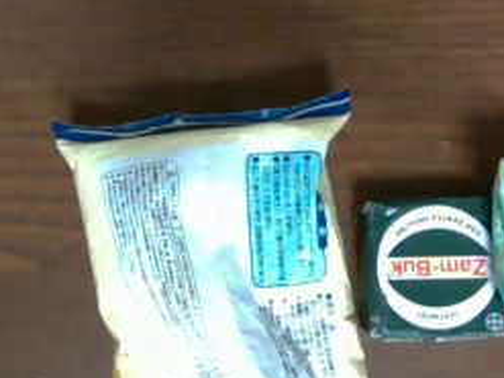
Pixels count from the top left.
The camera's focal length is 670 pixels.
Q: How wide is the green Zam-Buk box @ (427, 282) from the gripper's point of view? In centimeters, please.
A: Roughly 5.6 centimeters
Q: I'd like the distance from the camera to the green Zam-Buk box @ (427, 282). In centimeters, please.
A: Roughly 29.6 centimeters
